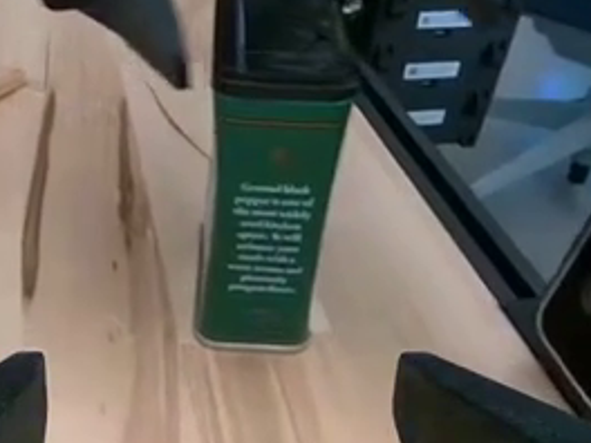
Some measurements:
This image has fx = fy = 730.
1. Between the black lid seen at 287,32 and point 451,146, which is further from where the shot was taken?
It's point 451,146.
2. If I'm looking through this camera, how far away is point 323,5?
It's 19.3 cm away.
3. Compare the depth of point 184,175 and point 435,115. Which is farther?
I'd go with point 435,115.
4. Which is nearer to us in this shot, point 569,186 or point 466,204?
Point 466,204 is closest.
5. From this vantage point, how far off is point 430,421?
Point 430,421 sits about 9.6 cm away.
